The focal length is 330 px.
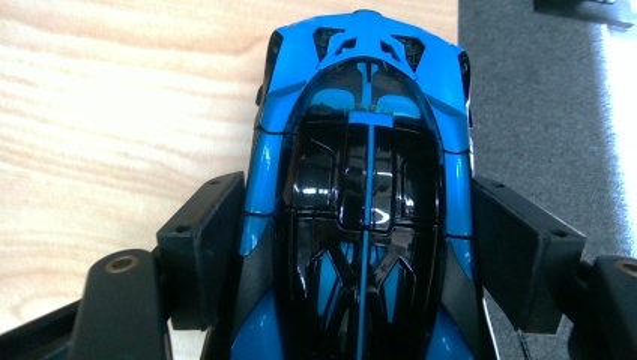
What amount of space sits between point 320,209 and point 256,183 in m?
0.018

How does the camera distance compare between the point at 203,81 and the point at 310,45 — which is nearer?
the point at 310,45

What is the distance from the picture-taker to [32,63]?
0.140 m

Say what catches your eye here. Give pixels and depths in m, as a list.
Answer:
- blue toy car [361,203]: 0.080 m

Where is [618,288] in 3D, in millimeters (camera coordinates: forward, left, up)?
(55, -51, -19)

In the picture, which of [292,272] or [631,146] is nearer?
[292,272]

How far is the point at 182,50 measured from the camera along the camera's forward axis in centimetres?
14.7

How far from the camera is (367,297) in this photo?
0.249ft

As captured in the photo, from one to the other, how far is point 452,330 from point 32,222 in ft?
0.469

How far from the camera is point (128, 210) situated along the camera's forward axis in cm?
12.2

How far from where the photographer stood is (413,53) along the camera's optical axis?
0.095 meters

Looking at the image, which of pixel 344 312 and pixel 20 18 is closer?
pixel 344 312

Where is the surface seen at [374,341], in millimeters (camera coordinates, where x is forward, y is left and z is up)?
(74, -13, -37)

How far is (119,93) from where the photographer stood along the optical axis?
13.8cm

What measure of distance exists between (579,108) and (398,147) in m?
1.086

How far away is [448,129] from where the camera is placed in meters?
0.088

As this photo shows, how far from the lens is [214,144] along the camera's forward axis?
0.133 m

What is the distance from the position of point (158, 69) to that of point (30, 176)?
2.53 inches
